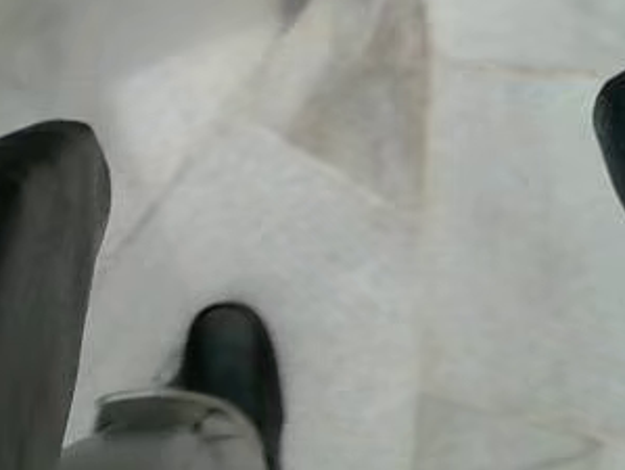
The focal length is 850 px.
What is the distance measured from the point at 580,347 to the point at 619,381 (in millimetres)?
36

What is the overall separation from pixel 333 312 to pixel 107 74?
26.1 centimetres

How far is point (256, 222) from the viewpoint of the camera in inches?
25.60

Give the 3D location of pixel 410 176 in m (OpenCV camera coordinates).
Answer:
(0.074, -0.046, 0.647)

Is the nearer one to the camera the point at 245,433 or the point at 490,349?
the point at 245,433

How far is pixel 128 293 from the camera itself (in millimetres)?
654

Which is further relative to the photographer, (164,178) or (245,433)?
(164,178)

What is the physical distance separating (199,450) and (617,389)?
18.00 inches

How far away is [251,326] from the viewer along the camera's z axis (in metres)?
0.643

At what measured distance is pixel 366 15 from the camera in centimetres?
65.3

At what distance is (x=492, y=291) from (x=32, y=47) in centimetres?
41.5

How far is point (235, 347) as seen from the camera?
2.077 feet

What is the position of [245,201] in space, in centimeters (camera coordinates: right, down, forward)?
(-5.3, -2.7, 65.1)

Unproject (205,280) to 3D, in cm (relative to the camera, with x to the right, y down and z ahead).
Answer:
(-8.3, 3.4, 65.1)

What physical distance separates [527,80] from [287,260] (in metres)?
0.230

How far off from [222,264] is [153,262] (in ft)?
0.178

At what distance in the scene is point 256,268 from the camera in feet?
2.130

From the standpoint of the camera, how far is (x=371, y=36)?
0.652 metres

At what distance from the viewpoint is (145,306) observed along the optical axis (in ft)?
2.144

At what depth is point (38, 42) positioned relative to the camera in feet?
2.200

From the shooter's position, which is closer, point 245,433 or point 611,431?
point 245,433
